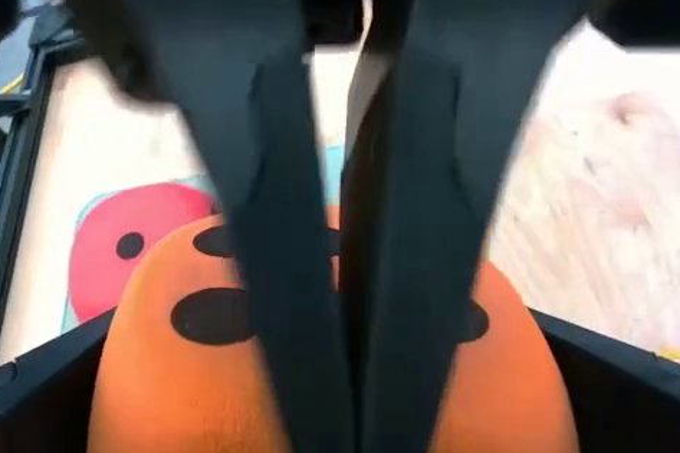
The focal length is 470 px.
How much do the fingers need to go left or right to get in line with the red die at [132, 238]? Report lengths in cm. I'd say 8.5 cm left.
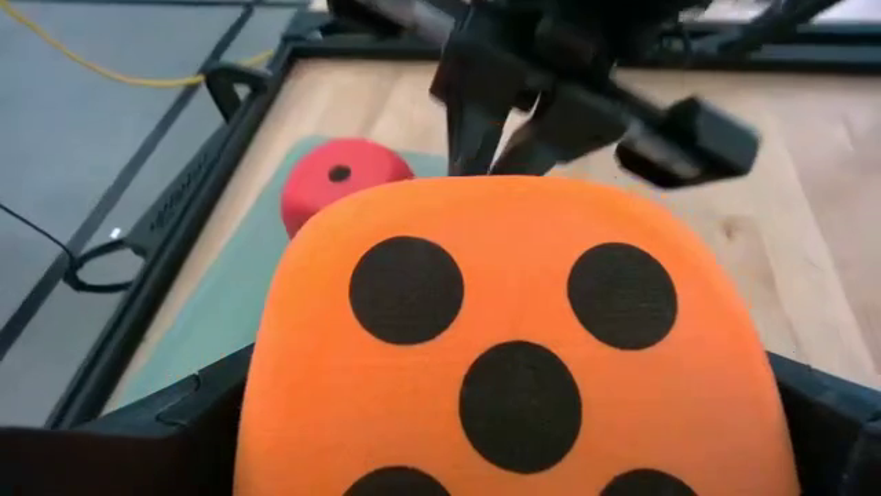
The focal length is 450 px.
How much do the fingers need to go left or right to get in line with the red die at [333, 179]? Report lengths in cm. I'd say 8.7 cm left.
